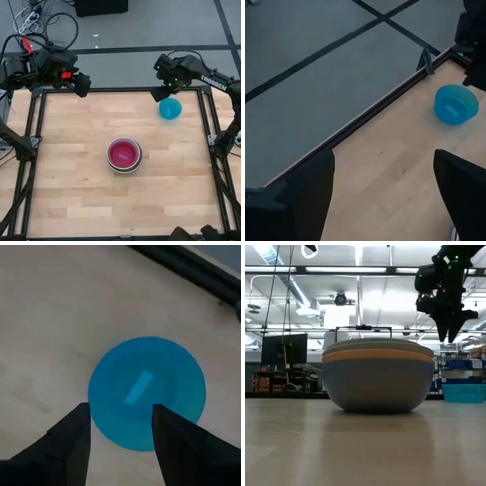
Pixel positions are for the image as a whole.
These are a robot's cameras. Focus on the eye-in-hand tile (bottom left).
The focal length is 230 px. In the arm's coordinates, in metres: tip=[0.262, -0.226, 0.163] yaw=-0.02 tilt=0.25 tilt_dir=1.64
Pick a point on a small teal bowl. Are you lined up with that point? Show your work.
Small teal bowl: pixel (147, 392)
Spot straight below the gripper: (107, 374)
Offset right in the image ≈ 0.048 m
Offset up in the image ≈ -0.023 m
Image right, in the arm's axes = (cos(yaw), sin(yaw)) = (cos(-0.02), sin(-0.02)) = (1.000, -0.020)
Image up, in the arm's axes = (-sin(yaw), cos(yaw)) = (0.020, 1.000)
Move = offset right × image right + offset up × image up = 0.048 × (1.000, -0.020) + (-0.023) × (0.020, 1.000) = (0.048, -0.024) m
Target = tip + move = (0.262, -0.226) + (0.048, -0.024) = (0.310, -0.250) m
Length of the move = √(0.048² + (-0.024)²) = 0.054 m
Lined up (within 0.02 m)? 0.054 ≥ 0.02, so no
